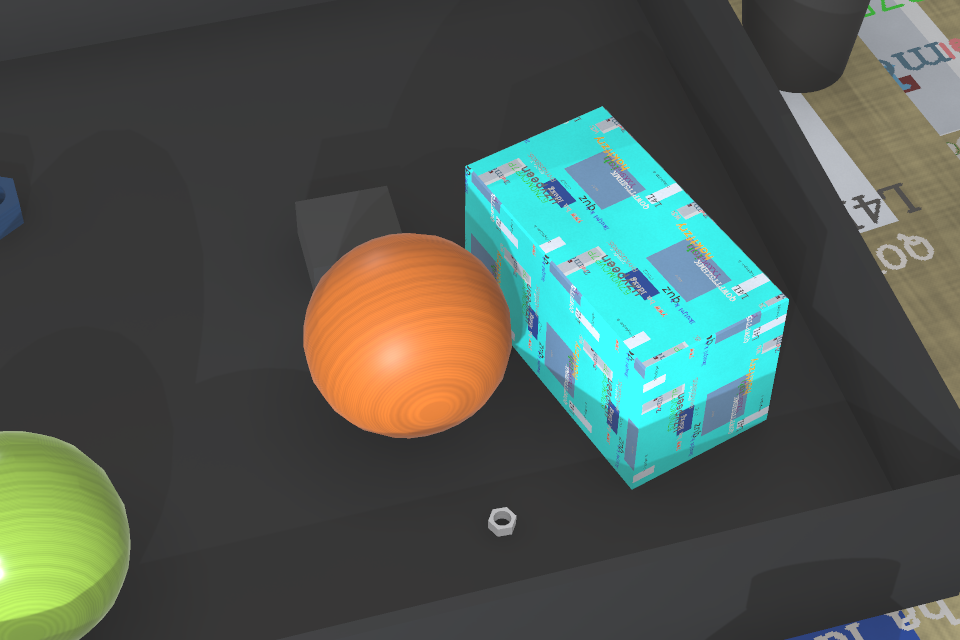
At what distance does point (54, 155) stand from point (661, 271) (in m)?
0.302

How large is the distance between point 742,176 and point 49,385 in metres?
0.311

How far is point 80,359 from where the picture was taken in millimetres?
836

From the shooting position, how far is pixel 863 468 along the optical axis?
0.803m

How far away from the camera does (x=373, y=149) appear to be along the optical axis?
0.918m

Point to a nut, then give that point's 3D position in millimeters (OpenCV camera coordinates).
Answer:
(502, 515), at (9, 76, 784)

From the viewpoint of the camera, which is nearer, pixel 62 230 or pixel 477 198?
pixel 477 198

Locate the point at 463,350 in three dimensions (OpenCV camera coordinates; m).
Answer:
(-0.006, 0.011, 0.759)

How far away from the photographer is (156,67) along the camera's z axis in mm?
952

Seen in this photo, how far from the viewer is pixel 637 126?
0.929m

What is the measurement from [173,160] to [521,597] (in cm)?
32.3

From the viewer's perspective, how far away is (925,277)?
0.874m

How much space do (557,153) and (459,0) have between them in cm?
20.0

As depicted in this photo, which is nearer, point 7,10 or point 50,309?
point 50,309

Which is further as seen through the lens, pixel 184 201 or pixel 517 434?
pixel 184 201

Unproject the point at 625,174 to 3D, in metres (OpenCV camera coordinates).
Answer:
(0.058, -0.058, 0.803)

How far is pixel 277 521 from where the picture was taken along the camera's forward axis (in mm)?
784

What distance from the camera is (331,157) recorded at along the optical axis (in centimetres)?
91.4
